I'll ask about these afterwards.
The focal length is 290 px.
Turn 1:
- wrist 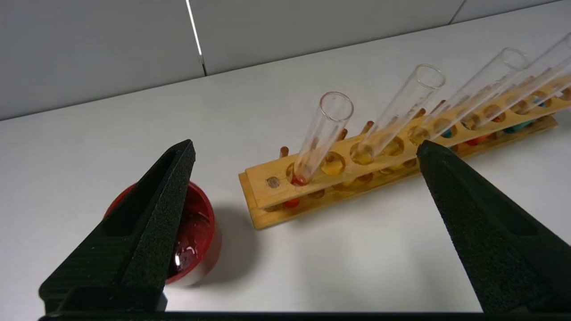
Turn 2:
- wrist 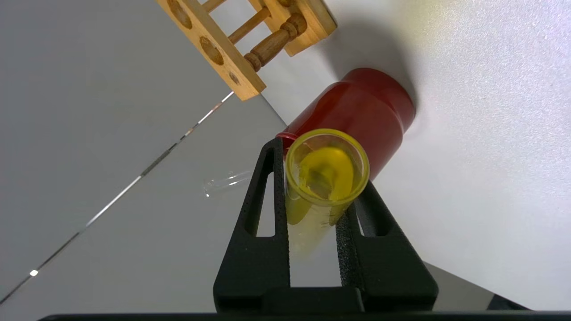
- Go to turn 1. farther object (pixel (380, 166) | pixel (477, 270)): pixel (380, 166)
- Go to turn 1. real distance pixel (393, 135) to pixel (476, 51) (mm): 350
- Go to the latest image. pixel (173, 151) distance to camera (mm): 391
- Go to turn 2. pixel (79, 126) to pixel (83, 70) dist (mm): 67
